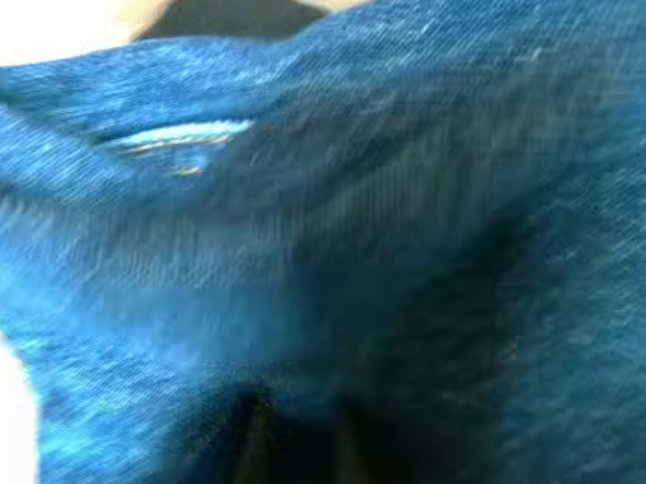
In three-dimensional space, how far apart are the spot at (257,348) and the spot at (105,11), in m? Tell me briefly.
Approximately 0.156 meters.

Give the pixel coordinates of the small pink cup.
This image doesn't seem to have a small pink cup in it.

Distance from camera to the blue cloth @ (421,245): does it exceed 0.05 meters? Answer yes or no.
Yes

